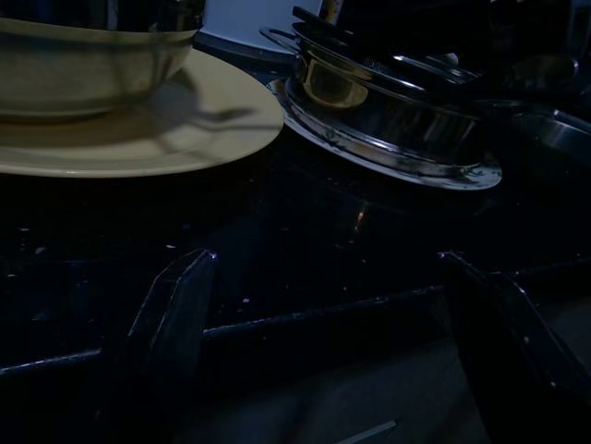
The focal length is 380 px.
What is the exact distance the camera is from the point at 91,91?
165 millimetres

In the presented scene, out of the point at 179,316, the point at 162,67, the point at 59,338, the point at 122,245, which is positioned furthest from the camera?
the point at 162,67

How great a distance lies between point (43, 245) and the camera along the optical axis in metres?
0.134

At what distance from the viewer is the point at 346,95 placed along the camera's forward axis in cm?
26.9

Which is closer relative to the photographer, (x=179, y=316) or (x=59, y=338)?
(x=179, y=316)

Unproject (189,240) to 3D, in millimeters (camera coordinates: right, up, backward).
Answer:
(-44, -10, -154)

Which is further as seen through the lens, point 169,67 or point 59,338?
point 169,67

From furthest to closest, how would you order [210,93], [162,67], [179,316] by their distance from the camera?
[210,93], [162,67], [179,316]

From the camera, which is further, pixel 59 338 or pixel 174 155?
pixel 174 155

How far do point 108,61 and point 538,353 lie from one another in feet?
0.578

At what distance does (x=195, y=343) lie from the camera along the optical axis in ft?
0.283

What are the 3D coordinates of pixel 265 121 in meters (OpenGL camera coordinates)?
(-0.020, 0.060, -0.240)

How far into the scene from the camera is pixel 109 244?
144mm

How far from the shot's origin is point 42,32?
133 millimetres

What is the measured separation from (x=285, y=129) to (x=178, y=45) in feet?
0.397

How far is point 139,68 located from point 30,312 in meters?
0.116

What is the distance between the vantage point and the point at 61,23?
134 millimetres

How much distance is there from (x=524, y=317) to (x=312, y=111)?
237 mm

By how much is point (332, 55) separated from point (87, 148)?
0.168 metres

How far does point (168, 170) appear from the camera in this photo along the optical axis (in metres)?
0.154

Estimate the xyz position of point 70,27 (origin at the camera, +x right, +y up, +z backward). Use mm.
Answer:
(-82, 68, -136)

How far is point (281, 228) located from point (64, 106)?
11.1 cm

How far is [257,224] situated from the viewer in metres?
0.183
